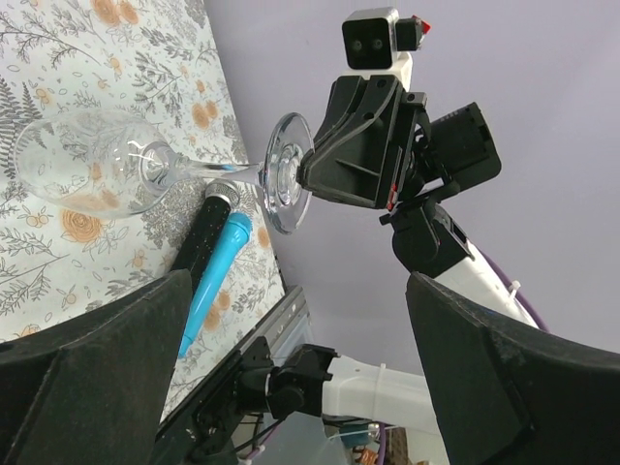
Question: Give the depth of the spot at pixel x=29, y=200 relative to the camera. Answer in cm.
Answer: Roughly 32.9 cm.

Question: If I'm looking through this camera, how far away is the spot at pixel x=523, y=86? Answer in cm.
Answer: Roughly 55.9 cm.

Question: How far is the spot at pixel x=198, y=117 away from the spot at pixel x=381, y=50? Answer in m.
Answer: Roughly 0.360 m.

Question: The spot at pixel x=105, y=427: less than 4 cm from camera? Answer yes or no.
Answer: No.

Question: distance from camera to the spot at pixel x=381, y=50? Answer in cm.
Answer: Roughly 29.9 cm.

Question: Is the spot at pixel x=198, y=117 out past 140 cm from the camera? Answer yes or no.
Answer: No.

